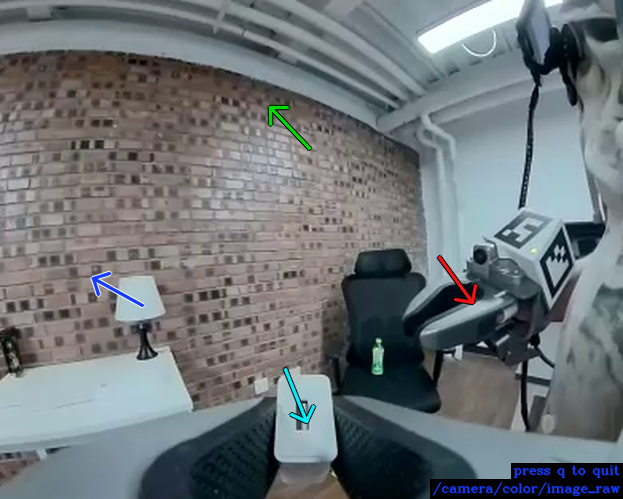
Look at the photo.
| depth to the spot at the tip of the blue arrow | 0.81 metres |
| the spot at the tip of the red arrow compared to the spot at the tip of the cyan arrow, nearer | The spot at the tip of the cyan arrow |
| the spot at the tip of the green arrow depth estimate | 1.45 metres |
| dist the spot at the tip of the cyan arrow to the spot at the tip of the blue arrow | 1.20 metres |
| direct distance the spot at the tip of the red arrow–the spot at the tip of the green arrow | 1.62 metres |
